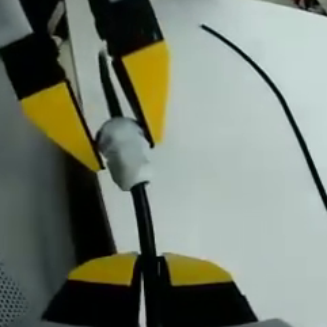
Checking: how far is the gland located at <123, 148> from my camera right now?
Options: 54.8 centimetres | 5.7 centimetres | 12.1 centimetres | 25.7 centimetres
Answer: 12.1 centimetres
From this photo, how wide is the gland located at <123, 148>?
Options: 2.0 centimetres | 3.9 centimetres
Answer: 2.0 centimetres
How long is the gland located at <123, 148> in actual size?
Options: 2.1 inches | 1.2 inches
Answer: 1.2 inches
